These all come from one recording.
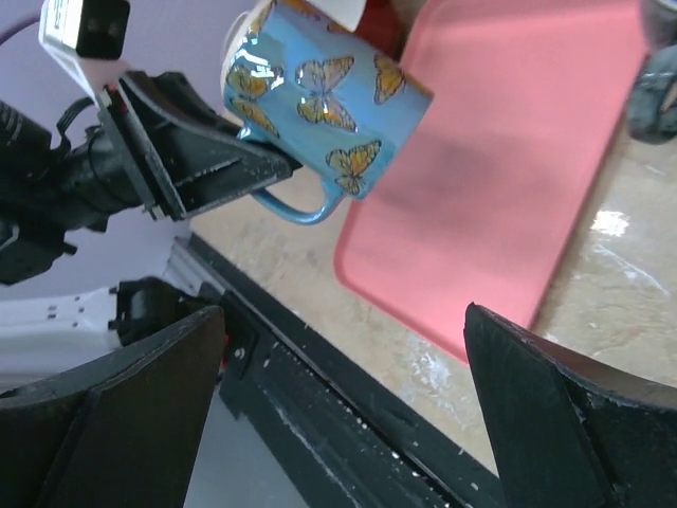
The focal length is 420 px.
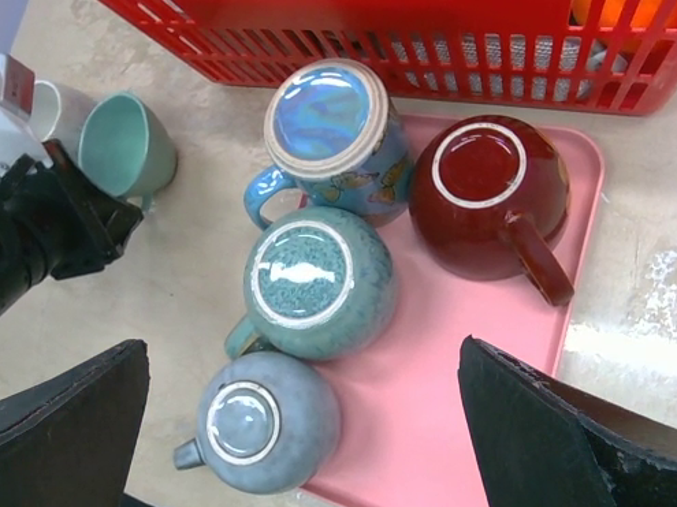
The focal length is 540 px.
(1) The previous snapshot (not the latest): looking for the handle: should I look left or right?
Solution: right
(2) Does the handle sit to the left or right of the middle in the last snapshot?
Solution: right
